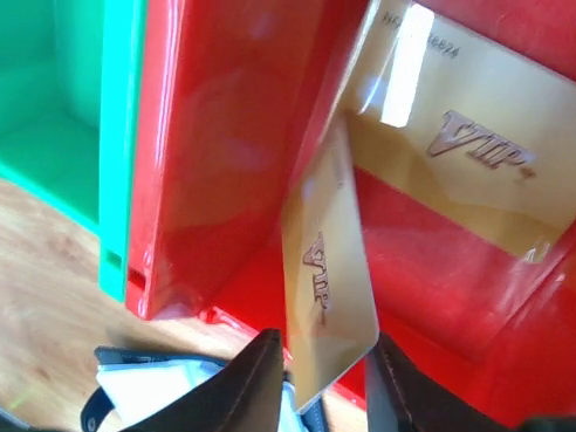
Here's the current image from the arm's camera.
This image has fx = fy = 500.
Without any mirroring error, which side of the gripper does the gold card at (484, 134) show up on in the camera image, right or left?
Right
If the gold card at (484, 134) is tapped gently on its left side as the camera sees it, so it shifts a bit, are the tan-gold credit card at (333, 324) and the gold card at (484, 134) closer together or further apart afterwards?
Further apart
